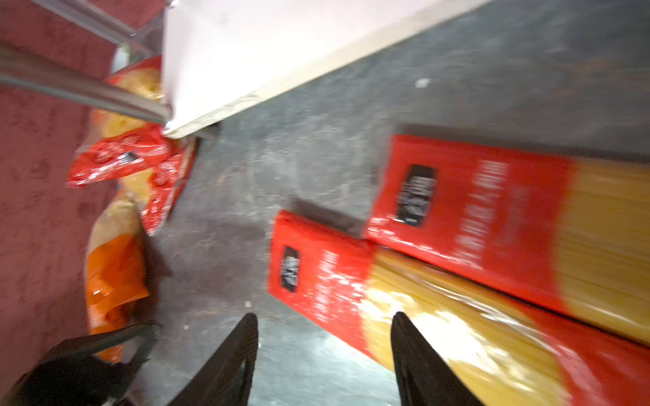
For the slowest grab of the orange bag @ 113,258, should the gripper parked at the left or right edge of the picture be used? Right
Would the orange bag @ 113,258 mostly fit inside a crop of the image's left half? Yes
